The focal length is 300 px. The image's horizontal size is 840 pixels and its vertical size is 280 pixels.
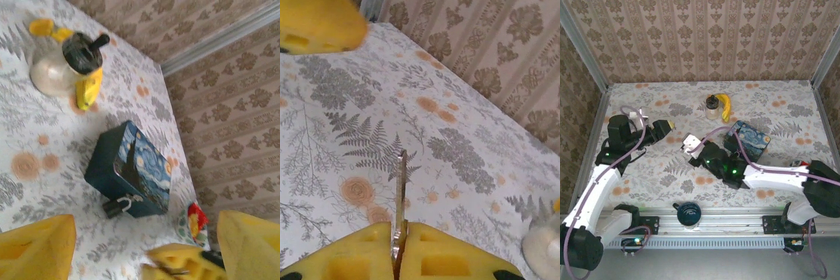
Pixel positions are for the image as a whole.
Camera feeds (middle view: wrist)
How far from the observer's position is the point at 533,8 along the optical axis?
0.536 metres

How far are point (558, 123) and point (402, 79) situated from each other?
30.6 centimetres

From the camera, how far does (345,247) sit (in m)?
0.074

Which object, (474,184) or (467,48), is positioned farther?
(467,48)

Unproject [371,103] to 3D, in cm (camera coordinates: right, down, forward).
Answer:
(-7.9, -5.9, 47.5)

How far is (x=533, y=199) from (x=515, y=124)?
0.592 ft

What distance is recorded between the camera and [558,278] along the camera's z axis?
1.166 ft

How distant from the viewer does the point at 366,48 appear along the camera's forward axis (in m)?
0.595

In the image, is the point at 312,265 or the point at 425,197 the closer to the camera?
the point at 312,265

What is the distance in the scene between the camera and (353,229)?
31.6 centimetres

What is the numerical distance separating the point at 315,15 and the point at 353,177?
0.879 ft

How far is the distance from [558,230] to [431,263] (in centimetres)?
31.4

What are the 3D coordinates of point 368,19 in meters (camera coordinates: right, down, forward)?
(-0.136, -0.319, 0.756)

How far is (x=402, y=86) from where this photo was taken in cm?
54.6

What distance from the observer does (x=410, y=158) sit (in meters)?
0.421

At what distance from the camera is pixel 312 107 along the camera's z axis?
41.7cm

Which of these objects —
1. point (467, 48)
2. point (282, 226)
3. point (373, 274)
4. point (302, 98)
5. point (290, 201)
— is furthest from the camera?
point (467, 48)

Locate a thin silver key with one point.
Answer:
[400,186]
